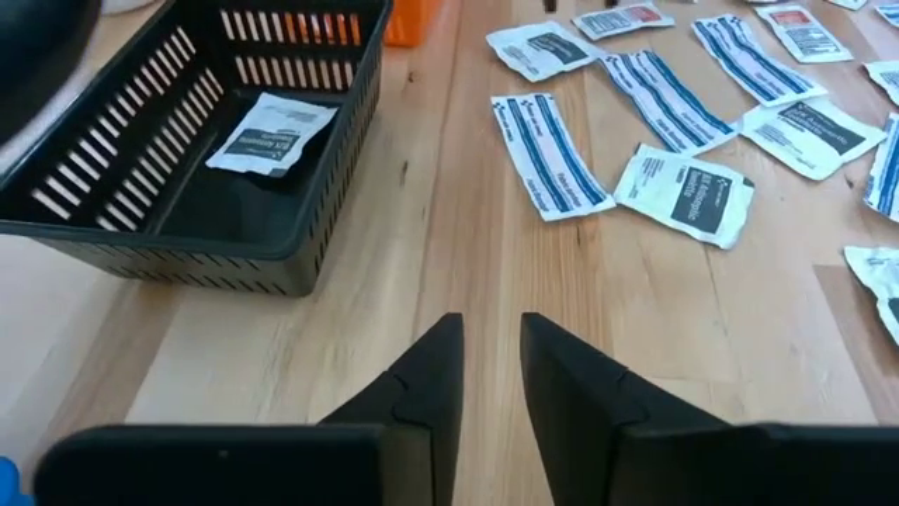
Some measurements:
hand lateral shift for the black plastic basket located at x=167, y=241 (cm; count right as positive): -9.7
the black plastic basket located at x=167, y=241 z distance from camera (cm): 13.8
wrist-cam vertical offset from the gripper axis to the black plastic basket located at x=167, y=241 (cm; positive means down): -1.3
